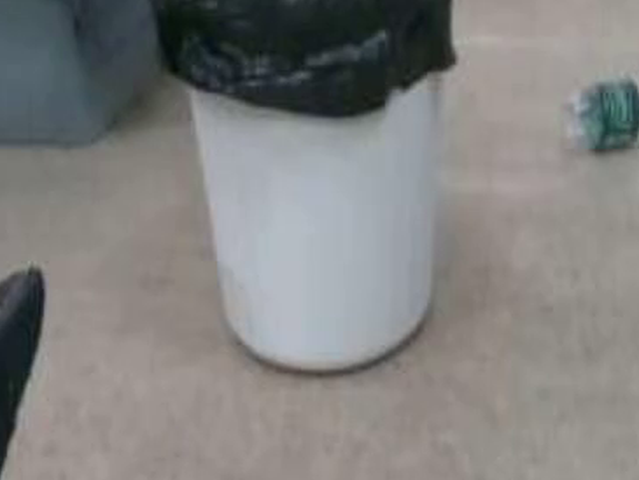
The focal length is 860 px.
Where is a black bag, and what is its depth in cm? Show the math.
Pixel: (315, 9)
Edge pixels: (156, 12), (450, 12)
Span in pixels = 450 - 156 = 294 px
True span ≈ 22.8 cm
Depth = focal length × true span / span in pixels = 860 × 22.8 / 294 = 66.7 cm
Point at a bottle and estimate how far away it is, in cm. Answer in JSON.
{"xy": [613, 114], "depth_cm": 100.6}
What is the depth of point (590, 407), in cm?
68.3
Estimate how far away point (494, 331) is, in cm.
76.8
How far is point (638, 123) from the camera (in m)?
1.02
